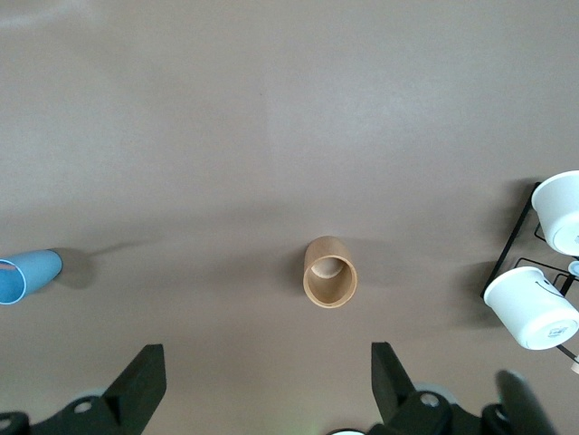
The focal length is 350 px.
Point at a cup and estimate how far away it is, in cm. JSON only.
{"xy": [27, 275], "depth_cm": 57.1}
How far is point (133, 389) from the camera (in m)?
0.120
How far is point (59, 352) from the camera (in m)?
0.707
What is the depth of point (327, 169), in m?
0.610
